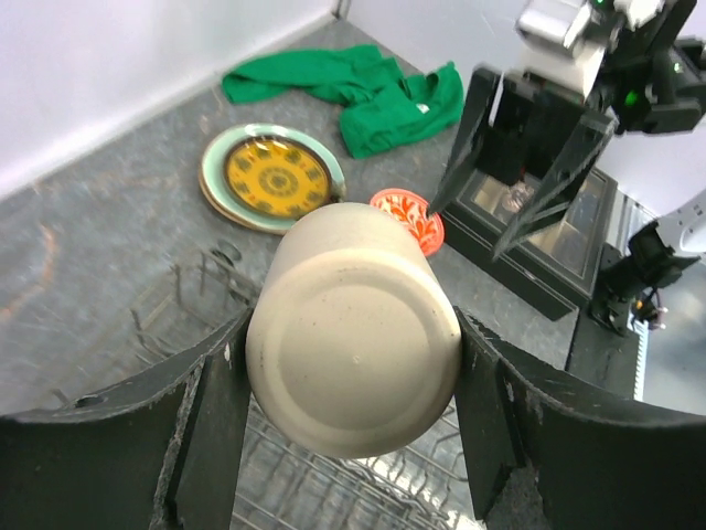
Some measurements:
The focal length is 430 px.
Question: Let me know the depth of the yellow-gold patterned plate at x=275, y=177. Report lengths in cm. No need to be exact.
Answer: Approx. 61 centimetres.

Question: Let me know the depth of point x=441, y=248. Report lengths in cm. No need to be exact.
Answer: Approx. 68 centimetres.

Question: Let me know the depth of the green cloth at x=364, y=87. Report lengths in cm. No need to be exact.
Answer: Approx. 80 centimetres.

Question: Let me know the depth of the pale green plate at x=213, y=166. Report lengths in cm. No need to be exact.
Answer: Approx. 57 centimetres.

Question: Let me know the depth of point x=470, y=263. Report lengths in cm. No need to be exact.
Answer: Approx. 68 centimetres.

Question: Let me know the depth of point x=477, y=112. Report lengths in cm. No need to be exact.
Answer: Approx. 34 centimetres.

